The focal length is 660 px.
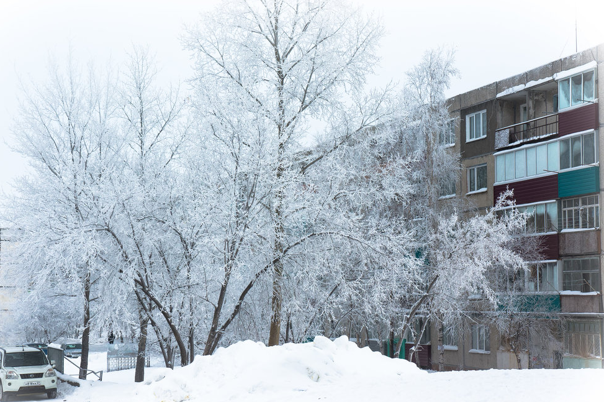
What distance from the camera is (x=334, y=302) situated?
19882 mm

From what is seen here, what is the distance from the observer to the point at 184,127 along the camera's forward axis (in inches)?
801

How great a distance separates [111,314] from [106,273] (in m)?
1.12

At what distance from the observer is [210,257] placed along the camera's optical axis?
1643 cm

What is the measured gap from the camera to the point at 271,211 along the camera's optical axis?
54.0 ft

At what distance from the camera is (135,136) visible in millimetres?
20937

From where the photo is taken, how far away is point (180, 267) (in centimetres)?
1793

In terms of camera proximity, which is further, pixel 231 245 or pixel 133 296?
pixel 133 296

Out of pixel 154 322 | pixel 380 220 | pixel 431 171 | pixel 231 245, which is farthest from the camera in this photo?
pixel 431 171

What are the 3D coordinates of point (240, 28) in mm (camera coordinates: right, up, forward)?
(-1782, 4994, 19041)

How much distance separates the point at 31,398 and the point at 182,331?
5483 mm

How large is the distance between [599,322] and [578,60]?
11.7 meters

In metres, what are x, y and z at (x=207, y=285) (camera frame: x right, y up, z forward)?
(-2.53, -2.25, 17.34)

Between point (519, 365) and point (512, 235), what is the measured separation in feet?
19.8

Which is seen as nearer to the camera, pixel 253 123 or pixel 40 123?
pixel 253 123

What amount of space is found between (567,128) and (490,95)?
216 inches

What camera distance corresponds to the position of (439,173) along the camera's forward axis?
94.0ft

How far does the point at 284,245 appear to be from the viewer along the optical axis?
56.2 ft

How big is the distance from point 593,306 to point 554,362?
9.72 feet

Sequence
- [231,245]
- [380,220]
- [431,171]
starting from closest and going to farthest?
1. [231,245]
2. [380,220]
3. [431,171]

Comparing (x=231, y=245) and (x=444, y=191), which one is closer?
(x=231, y=245)

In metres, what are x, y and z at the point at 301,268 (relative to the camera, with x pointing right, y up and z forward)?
(-0.02, -1.81, 17.52)

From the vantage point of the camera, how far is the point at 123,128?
70.6ft
